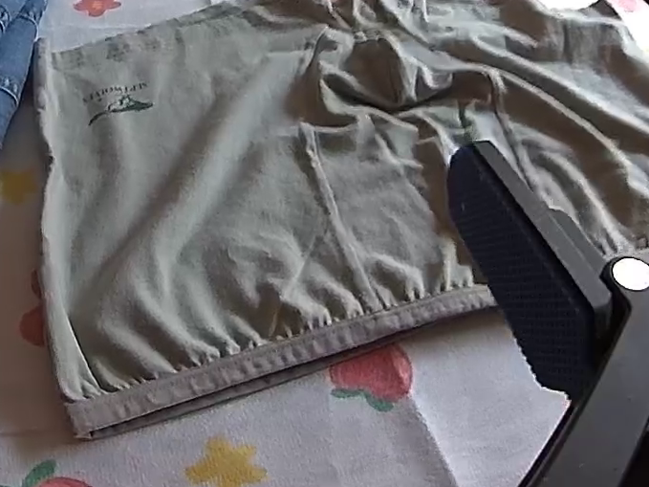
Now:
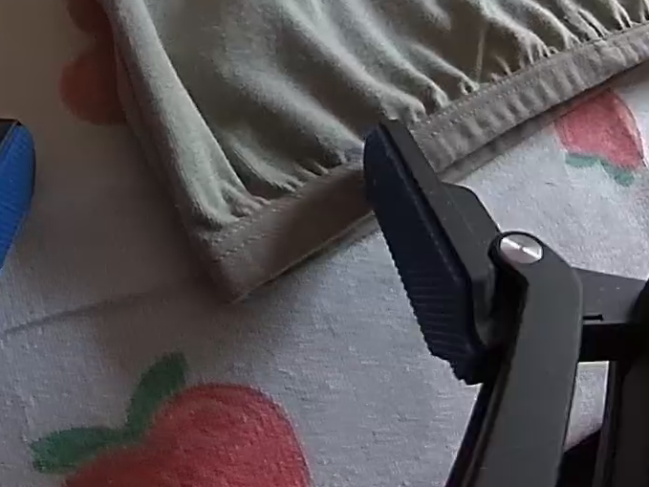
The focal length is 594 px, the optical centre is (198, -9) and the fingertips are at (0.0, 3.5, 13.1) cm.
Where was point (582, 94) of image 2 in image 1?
[355, 348]
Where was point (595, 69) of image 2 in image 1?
[368, 332]
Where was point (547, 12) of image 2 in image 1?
[344, 292]
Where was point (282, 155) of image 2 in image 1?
[121, 371]
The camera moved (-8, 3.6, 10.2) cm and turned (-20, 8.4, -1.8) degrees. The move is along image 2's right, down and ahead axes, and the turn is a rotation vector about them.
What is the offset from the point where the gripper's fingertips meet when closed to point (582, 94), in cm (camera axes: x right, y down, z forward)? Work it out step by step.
Match in image 1: (355, 348)
Lens distortion: too large to triangulate
Depth by eye: about 13.9 cm
Right of the camera: about 10.8 cm
Down from the camera: about 2.9 cm
From the fingertips = (right, down, depth) - fingertips = (10.8, 2.9, 13.9) - (0.0, 3.5, 13.1) = (10.8, -0.6, 0.8) cm
Between the fingers? no
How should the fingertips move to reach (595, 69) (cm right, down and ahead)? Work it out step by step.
Match in image 1: (368, 332)
Lens distortion: too large to triangulate
Depth by eye: about 13.8 cm
Right of the camera: about 11.1 cm
Down from the camera: about 2.2 cm
From the fingertips = (right, down, depth) - fingertips = (11.1, 2.2, 13.8) - (0.0, 3.5, 13.1) = (11.1, -1.3, 0.7) cm
Between the fingers? no
